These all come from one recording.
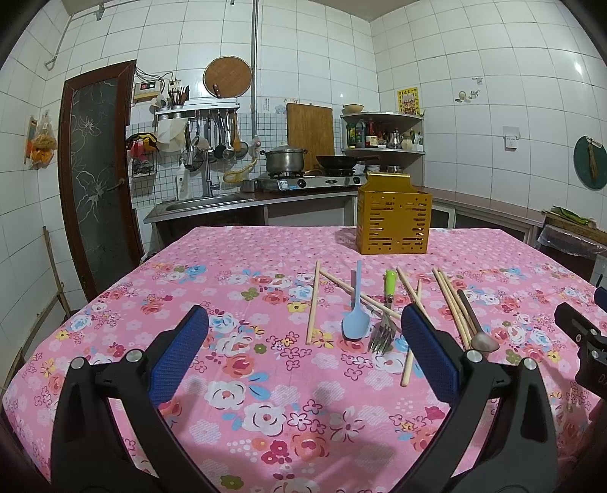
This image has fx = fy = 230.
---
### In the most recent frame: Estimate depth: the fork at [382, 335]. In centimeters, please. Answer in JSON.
{"answer_cm": 23.4}

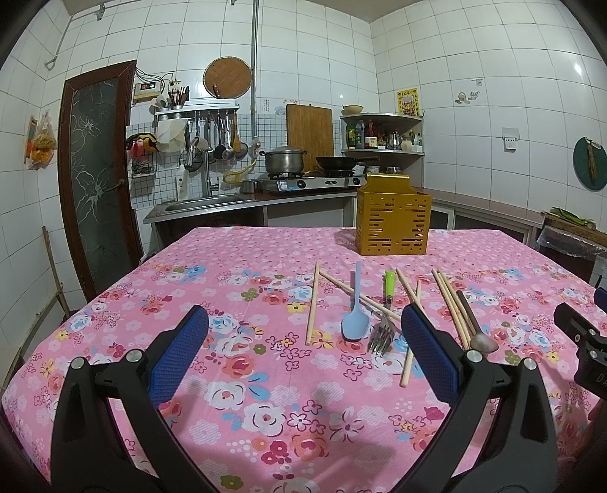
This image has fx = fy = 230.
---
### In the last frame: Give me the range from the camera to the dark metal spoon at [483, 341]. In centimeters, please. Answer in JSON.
{"answer_cm": 18.0}

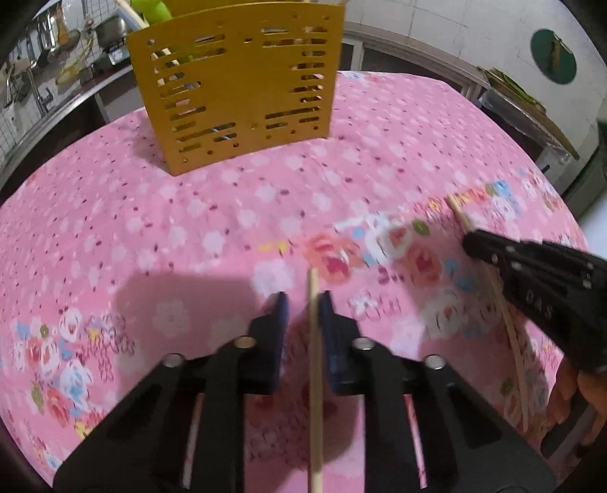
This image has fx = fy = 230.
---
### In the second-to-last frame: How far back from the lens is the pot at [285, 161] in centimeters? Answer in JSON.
{"answer_cm": 136.8}

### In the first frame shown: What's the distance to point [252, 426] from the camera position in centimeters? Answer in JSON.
{"answer_cm": 13.8}

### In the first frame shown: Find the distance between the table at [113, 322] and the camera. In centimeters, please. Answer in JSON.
{"answer_cm": 23.3}

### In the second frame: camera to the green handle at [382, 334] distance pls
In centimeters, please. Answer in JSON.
{"answer_cm": 23.5}

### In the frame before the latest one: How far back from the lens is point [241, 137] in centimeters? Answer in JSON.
{"answer_cm": 154.9}

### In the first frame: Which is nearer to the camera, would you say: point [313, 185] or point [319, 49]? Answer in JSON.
{"answer": "point [313, 185]"}

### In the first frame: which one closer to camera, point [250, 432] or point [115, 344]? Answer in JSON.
{"answer": "point [250, 432]"}

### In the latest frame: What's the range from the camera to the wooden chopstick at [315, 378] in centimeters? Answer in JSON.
{"answer_cm": 10.3}

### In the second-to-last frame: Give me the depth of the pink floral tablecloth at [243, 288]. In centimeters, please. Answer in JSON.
{"answer_cm": 34.5}

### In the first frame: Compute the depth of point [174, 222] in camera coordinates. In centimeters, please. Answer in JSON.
{"answer_cm": 104.7}

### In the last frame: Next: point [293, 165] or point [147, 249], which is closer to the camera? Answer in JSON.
{"answer": "point [147, 249]"}

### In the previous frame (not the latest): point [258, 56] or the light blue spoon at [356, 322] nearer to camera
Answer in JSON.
{"answer": "light blue spoon at [356, 322]"}

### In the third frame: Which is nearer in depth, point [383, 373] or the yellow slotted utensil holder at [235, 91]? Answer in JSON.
{"answer": "point [383, 373]"}

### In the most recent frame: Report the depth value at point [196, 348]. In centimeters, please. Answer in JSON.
{"answer_cm": 10.9}

